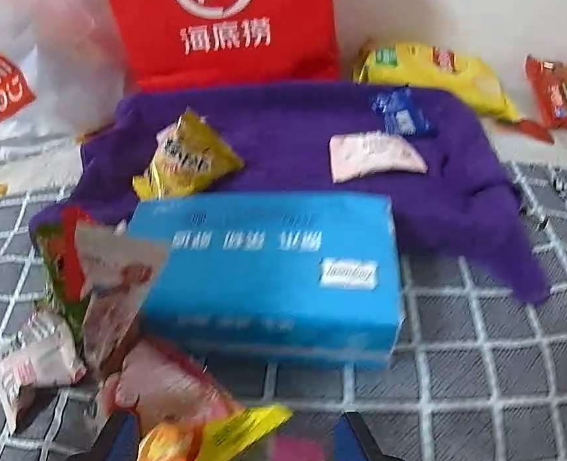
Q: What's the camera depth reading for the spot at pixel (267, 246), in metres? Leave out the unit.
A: 0.205
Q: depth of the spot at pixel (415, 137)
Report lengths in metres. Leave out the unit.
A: 0.369
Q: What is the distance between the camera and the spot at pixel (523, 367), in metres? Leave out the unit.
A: 0.203
